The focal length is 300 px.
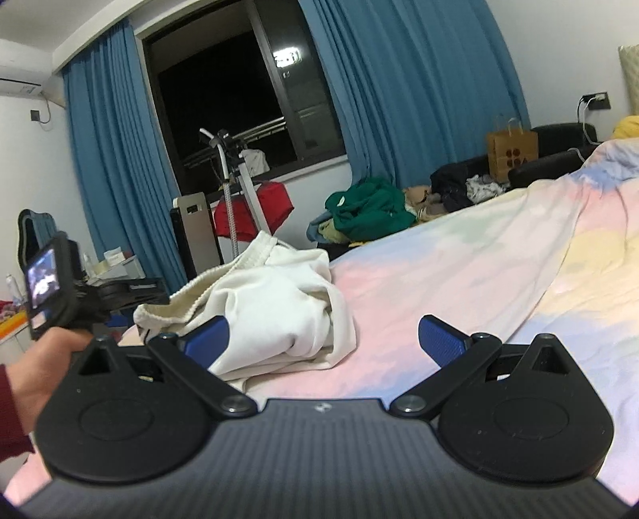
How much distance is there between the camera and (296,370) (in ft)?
1.21

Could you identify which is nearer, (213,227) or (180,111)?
(213,227)

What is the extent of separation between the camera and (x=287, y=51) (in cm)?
163.9

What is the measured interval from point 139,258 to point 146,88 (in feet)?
3.85

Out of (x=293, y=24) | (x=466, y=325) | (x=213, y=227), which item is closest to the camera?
(x=466, y=325)

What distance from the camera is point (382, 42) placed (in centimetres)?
146.6

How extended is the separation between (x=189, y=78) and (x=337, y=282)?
2.00 m

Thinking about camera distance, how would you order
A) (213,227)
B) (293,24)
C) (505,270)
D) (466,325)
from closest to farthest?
(466,325) → (505,270) → (213,227) → (293,24)

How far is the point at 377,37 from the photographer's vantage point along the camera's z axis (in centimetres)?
145.6

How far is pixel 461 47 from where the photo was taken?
1.46 metres

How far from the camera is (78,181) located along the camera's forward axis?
1584 millimetres

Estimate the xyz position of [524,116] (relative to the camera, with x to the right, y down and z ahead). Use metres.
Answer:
(1.369, -0.920, 1.569)

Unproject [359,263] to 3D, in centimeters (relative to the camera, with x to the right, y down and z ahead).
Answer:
(6.6, 2.7, 59.8)

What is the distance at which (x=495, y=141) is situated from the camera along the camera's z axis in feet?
4.65

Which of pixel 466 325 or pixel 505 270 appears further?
pixel 505 270

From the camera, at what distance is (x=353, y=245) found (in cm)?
129.1

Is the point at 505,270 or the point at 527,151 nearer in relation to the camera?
the point at 505,270

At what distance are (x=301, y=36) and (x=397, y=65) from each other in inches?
26.50

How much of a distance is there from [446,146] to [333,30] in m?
0.99

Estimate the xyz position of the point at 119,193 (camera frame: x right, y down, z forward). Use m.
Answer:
(-1.405, -0.378, 1.638)

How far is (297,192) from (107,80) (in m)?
1.67

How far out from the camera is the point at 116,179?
63.60 inches

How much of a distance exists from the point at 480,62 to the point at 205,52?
1896mm
